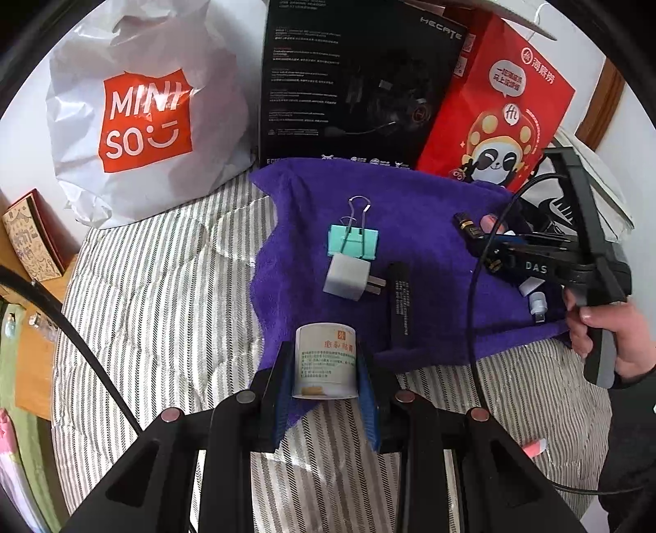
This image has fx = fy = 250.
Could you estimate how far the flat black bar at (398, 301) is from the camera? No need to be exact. About 189 millimeters from the camera.
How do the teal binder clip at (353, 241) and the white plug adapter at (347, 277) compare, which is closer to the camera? The white plug adapter, by the look of it.
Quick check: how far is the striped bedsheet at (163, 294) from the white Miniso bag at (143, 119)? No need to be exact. roughly 145 millimeters
